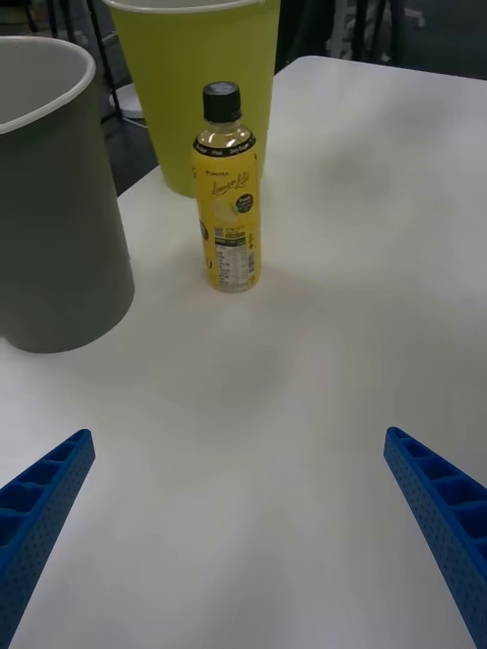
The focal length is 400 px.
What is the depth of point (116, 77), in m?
2.646
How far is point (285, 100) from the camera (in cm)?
77.5
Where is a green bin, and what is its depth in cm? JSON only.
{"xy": [194, 90], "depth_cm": 44.8}
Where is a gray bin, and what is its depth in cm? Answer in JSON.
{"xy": [50, 204], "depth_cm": 29.3}
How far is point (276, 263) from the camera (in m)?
0.483
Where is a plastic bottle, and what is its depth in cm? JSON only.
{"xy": [228, 194], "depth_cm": 35.2}
